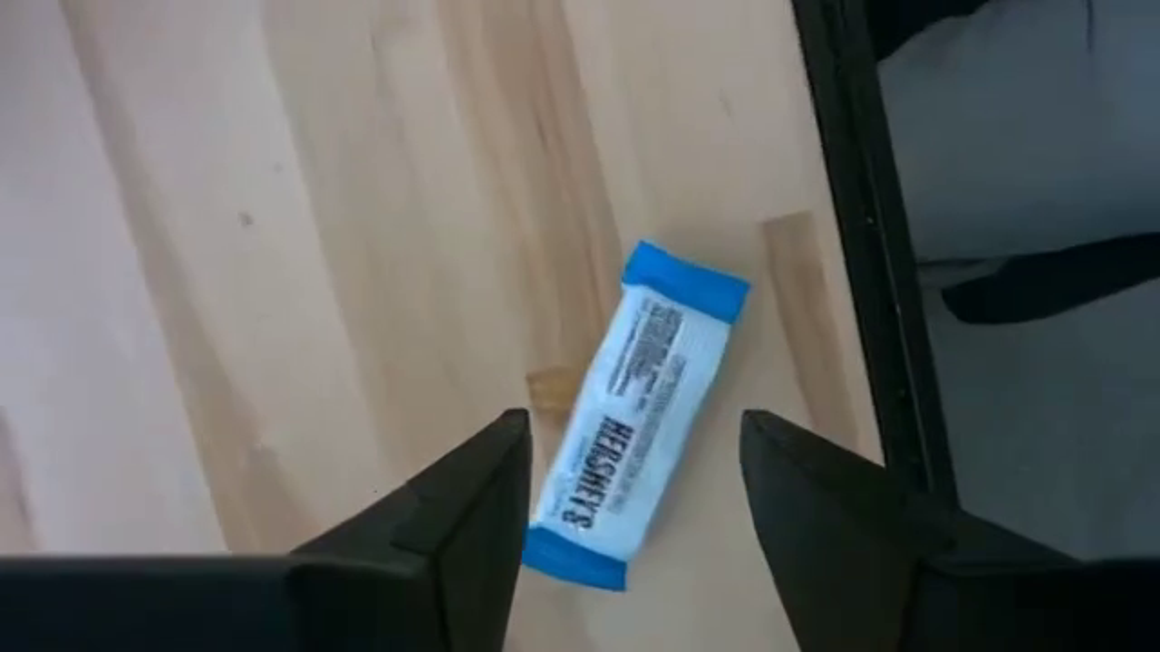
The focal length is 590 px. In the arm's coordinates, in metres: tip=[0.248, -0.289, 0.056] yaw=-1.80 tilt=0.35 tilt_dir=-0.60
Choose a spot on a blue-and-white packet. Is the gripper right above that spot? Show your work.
Blue-and-white packet: pixel (637, 441)
Spot straight below the gripper: (603, 401)
Offset right in the image ≈ 0.009 m
Offset up in the image ≈ -0.010 m
Image right, in the arm's axes = (cos(yaw), sin(yaw)) = (cos(-1.80), sin(-1.80)) = (-0.227, -0.974)
Image up, in the arm's axes = (-sin(yaw), cos(yaw)) = (0.974, -0.227)
Move = offset right × image right + offset up × image up = 0.009 × (-0.227, -0.974) + (-0.010) × (0.974, -0.227) = (-0.012, -0.006) m
New position = tip + move = (0.248, -0.289) + (-0.012, -0.006) = (0.236, -0.295) m
Length of the move = √((-0.012)² + (-0.006)²) = 0.013 m
Lined up (within 0.02 m)? 0.013 < 0.02, so yes
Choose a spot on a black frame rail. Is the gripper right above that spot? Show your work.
Black frame rail: pixel (867, 272)
Spot straight below the gripper: (603, 401)
Offset right in the image ≈ 0.078 m
Offset up in the image ≈ 0.035 m
Image right, in the arm's axes = (cos(yaw), sin(yaw)) = (cos(-1.80), sin(-1.80)) = (-0.227, -0.974)
Image up, in the arm's axes = (-sin(yaw), cos(yaw)) = (0.974, -0.227)
Move = offset right × image right + offset up × image up = 0.078 × (-0.227, -0.974) + 0.035 × (0.974, -0.227) = (0.016, -0.084) m
New position = tip + move = (0.248, -0.289) + (0.016, -0.084) = (0.264, -0.373) m
Length of the move = √(0.016² + (-0.084)²) = 0.086 m
Lined up (within 0.02 m)? 0.086 ≥ 0.02, so no
